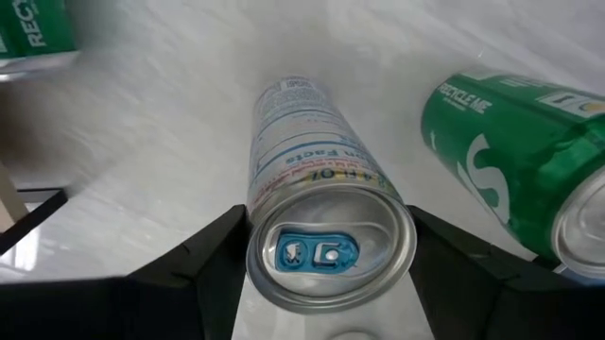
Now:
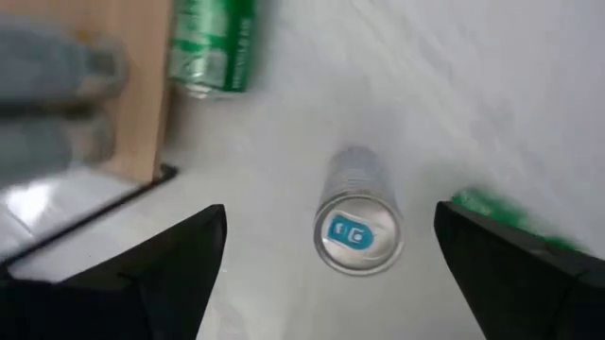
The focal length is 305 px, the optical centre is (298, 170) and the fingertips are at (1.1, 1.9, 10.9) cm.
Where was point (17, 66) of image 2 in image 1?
out of view
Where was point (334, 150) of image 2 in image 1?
[254, 90]
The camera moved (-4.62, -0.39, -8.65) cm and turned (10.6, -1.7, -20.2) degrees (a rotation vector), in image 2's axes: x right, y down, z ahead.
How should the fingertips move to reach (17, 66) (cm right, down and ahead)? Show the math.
In image 1: out of view, so can't triangulate
Depth by eye ~ 17.3 cm
Right of the camera ~ -16.1 cm
Down from the camera ~ -6.0 cm
Offset = (right, down, depth) - fingertips = (-16.1, -6.0, 17.3) - (1.1, 1.9, 10.9) = (-17.2, -7.9, 6.4) cm
Between the fingers? no
